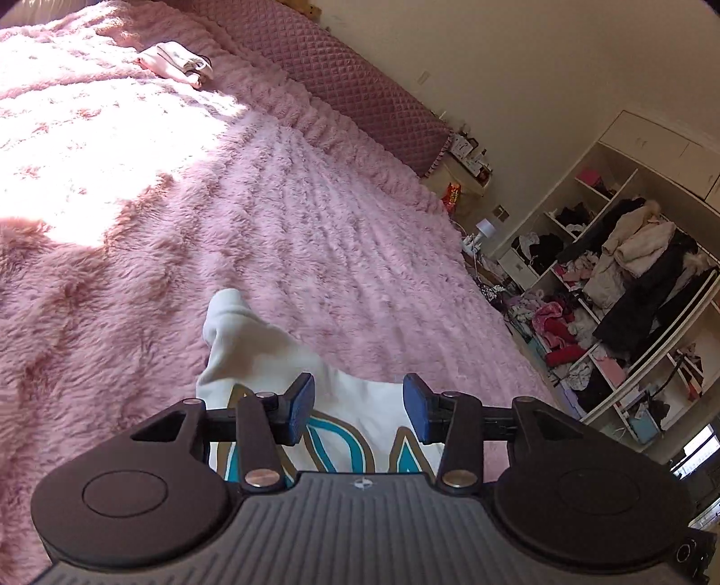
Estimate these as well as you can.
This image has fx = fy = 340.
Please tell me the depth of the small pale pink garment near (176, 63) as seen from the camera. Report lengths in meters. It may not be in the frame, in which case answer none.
0.81
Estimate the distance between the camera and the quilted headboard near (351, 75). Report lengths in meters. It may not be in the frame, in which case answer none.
1.66
